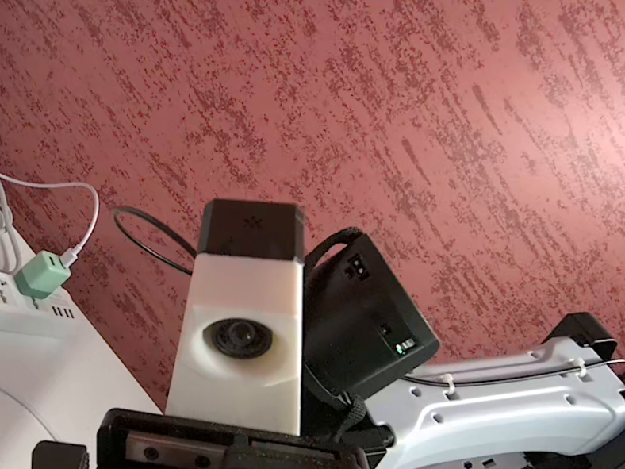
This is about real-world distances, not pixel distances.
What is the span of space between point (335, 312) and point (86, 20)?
0.567 m

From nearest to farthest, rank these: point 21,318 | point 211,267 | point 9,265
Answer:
point 211,267 < point 21,318 < point 9,265

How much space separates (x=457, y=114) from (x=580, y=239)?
0.212 m

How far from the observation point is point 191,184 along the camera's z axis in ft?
2.358

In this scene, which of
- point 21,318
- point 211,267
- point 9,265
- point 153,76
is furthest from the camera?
point 153,76

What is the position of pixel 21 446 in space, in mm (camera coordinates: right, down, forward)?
(-256, 177, 416)

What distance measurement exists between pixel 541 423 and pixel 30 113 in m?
0.641

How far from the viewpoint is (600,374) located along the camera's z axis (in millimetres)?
439

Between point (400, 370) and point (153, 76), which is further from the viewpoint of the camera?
point (153, 76)

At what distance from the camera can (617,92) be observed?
0.757 m

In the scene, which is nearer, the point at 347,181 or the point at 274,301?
the point at 274,301

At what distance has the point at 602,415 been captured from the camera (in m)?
0.416

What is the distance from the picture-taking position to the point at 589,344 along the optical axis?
46.3cm

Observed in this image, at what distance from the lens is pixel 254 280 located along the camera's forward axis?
15.0 centimetres

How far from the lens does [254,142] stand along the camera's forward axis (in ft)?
2.352

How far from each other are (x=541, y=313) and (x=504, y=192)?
162 mm

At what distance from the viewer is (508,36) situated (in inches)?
28.65

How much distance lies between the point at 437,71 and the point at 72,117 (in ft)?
1.451

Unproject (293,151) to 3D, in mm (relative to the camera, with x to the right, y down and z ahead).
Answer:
(-31, -96, 726)

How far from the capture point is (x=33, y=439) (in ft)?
1.426

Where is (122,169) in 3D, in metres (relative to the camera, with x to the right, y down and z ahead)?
(-0.252, -0.086, 0.703)

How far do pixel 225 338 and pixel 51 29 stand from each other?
2.103 feet

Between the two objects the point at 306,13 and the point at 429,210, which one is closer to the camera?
the point at 306,13
